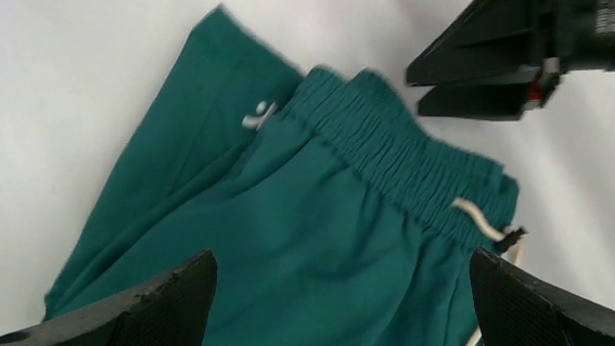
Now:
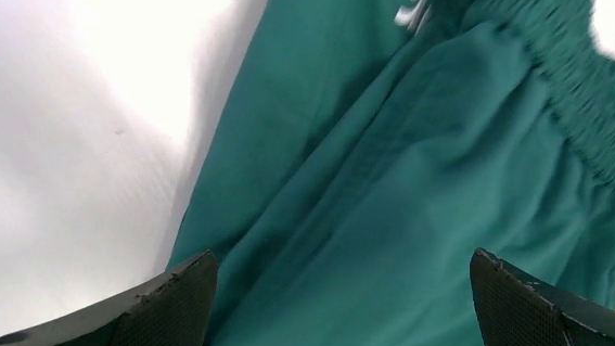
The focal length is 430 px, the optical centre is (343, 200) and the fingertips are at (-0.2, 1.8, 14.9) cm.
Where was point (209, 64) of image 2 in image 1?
[104, 148]
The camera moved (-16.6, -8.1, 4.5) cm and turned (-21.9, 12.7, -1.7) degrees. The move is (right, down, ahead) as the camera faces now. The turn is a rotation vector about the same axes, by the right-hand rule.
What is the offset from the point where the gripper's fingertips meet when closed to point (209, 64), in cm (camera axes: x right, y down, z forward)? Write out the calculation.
Same point in image 1: (104, 148)
Lens distortion: small
Corrected for the turn = (104, 148) rotated by (21.9, -12.7, 1.7) degrees = (-90, -79)
Shift in x = -90 − 209 = -299 px
Pixels from centre = -90 − 343 = -433 px
Depth = (focal length × move right − pixels from centre × move ahead) ÷ shift = (430 × (-16.6) − (-433) × 4.5) ÷ (-299) = (-7138 − (-1948.5)) ÷ (-299) = -5189.5 ÷ (-299) = 17.4 cm
Right of the camera = (x − centre x) × depth ÷ focal length = (209 − 343) × 17.4 ÷ 430 = -5.4 cm
Down from the camera = (y − centre y) × depth ÷ focal length = (64 − 200) × 17.4 ÷ 430 = -5.5 cm
From the fingertips = (right, down, depth) − fingertips = (-5.4, -5.5, 17.4) − (-0.2, 1.8, 14.9) = (-5.2, -7.3, 2.5) cm
If I closed now, would that point be between the fingertips? no
